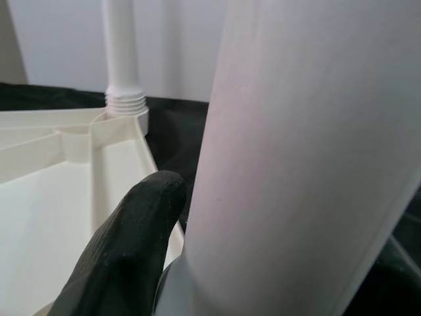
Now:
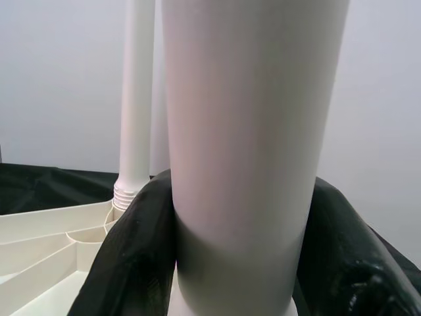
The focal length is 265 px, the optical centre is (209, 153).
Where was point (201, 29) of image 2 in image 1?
out of view
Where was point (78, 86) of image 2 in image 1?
out of view
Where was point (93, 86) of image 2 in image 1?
out of view
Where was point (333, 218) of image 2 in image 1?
on the gripper
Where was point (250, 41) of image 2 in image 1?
out of view
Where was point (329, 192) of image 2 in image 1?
on the gripper
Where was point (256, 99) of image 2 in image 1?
out of view
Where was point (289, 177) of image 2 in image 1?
out of view
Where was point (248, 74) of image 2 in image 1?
out of view
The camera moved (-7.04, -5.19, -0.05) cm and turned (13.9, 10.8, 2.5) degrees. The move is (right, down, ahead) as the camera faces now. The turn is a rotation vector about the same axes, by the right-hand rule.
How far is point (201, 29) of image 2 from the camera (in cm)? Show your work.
Same point in image 1: out of view, so can't triangulate
Estimated depth ~ 5.2 cm
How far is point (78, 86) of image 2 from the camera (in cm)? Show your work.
Same point in image 1: out of view, so can't triangulate
Estimated depth ~ 46.2 cm
